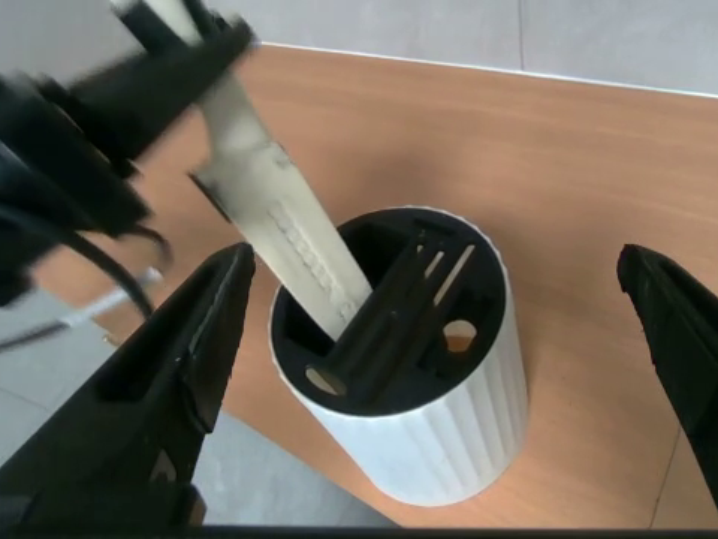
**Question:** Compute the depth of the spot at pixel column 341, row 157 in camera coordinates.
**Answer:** 74.5 centimeters

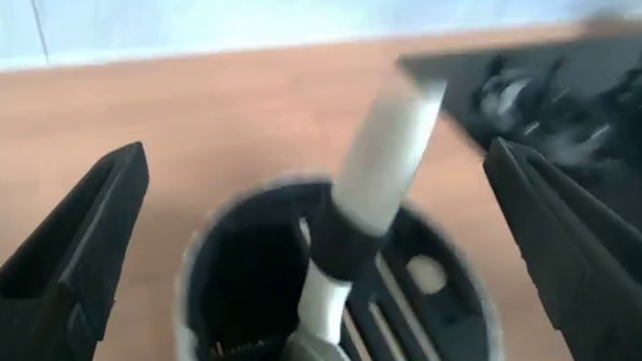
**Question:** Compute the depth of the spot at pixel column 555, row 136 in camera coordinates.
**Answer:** 58.1 centimeters

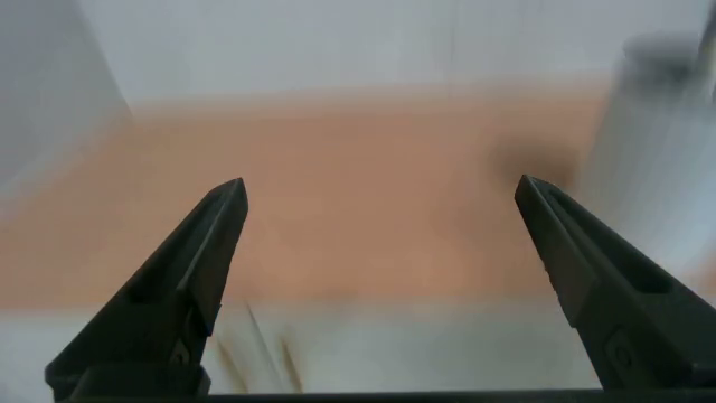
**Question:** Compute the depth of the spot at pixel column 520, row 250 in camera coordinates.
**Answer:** 41.4 centimeters

